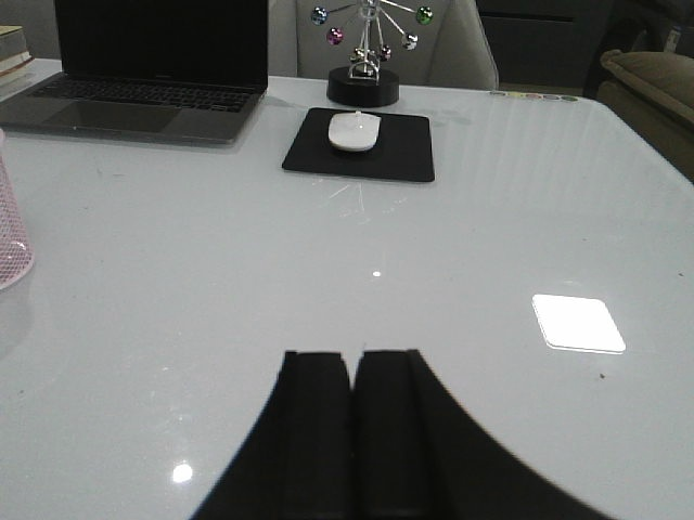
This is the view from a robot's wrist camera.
[INFO] pixel (490, 502) vs pixel (248, 207) nearer camera: Pixel (490, 502)
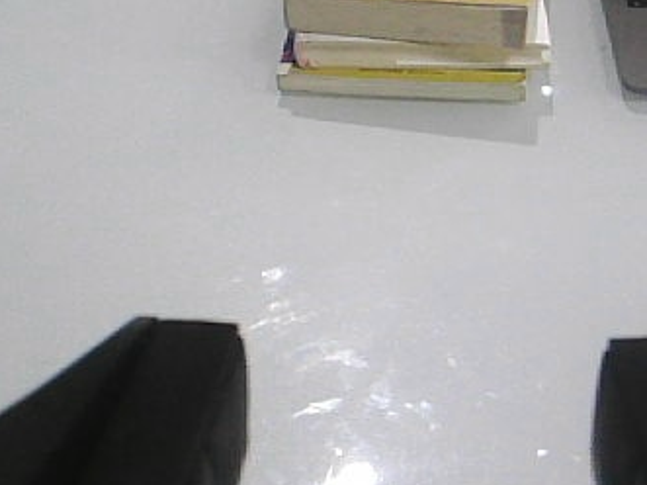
[INFO] pixel (235, 435) vs pixel (487, 368) nearer camera: Pixel (235, 435)
